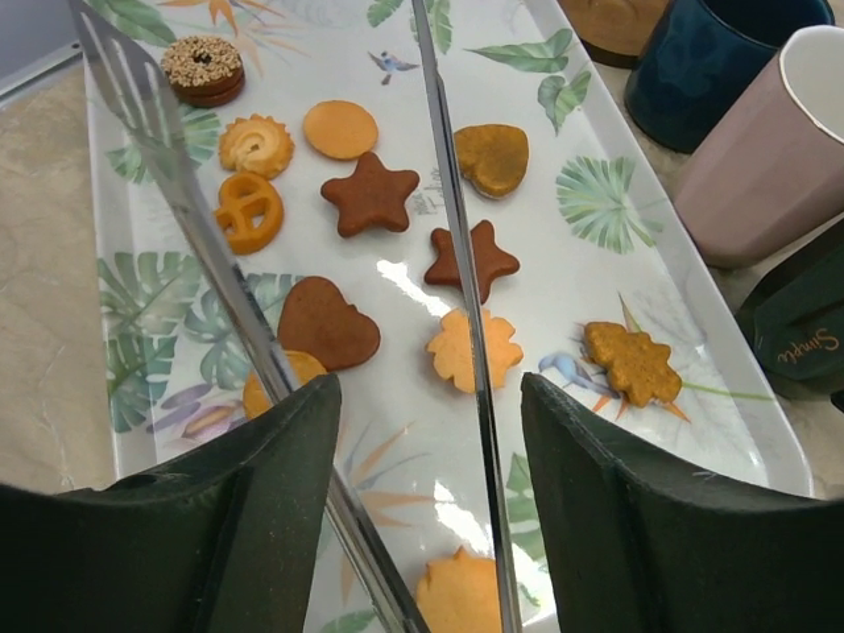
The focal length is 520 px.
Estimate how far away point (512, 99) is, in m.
0.34
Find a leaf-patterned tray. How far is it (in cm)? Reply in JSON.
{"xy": [599, 240], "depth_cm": 30.2}
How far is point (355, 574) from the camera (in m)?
0.22
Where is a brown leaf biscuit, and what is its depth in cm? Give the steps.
Location: (634, 361)
Endpoints: (590, 323), (676, 397)
Apparent span = √((676 − 590)² + (397 − 323)²) = 113 px
True span ≈ 5.6 cm
Distance = focal length × true span / apparent span = 520 × 5.6 / 113 = 25.8 cm
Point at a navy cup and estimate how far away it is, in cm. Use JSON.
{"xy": [710, 46], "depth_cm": 28.7}
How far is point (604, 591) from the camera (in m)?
0.08
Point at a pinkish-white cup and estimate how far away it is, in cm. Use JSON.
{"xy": [762, 181], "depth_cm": 24.2}
